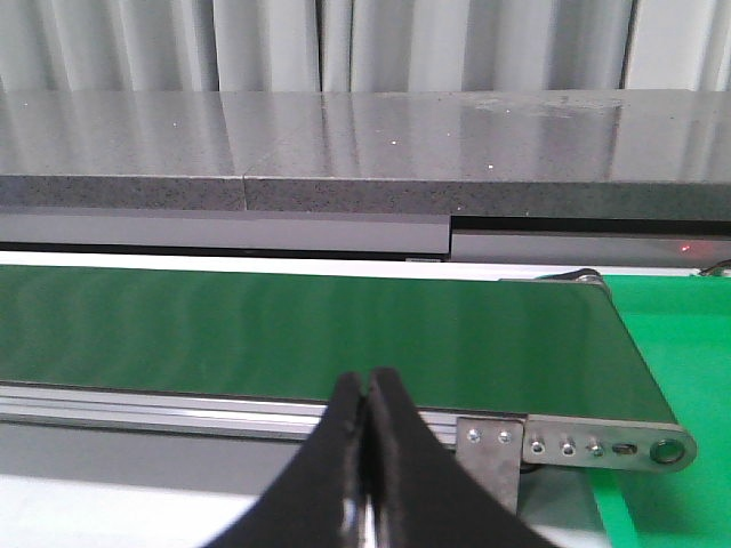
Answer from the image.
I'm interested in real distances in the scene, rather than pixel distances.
point-to-point distance the spot at pixel (456,450)–the spot at pixel (466,70) - 104.6cm
point-to-point distance the spot at pixel (343,98)–the spot at pixel (379,497) - 100.3cm
point-to-point distance the spot at pixel (451,434)–the spot at pixel (375,421) - 22.3cm
larger camera distance the spot at pixel (466,70) or the spot at pixel (123,422) - the spot at pixel (466,70)
depth at the spot at pixel (379,497) - 8.8cm
the spot at pixel (375,421) distance from viewpoint - 9.1cm
the spot at pixel (451,434) z-depth - 29.9cm
